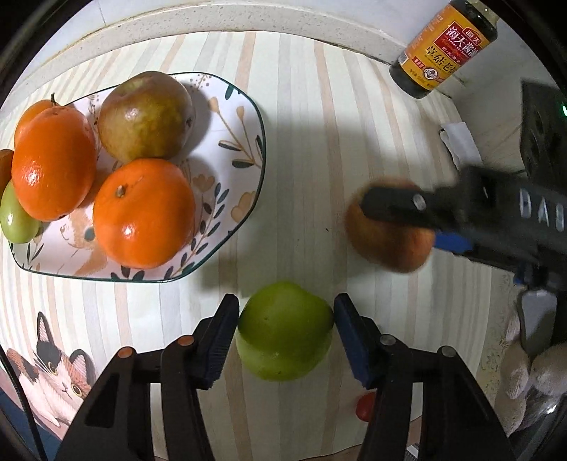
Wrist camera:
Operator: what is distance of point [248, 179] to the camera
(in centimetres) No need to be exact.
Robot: 12 cm.
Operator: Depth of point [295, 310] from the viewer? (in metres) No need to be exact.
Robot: I'd estimate 0.10 m.
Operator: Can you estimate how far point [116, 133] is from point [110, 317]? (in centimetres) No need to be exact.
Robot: Somewhere around 13 cm.
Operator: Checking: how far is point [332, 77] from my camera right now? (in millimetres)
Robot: Depth: 176 mm.
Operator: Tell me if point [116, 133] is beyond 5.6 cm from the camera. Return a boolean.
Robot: true
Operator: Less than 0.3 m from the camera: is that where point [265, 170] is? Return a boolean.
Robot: true
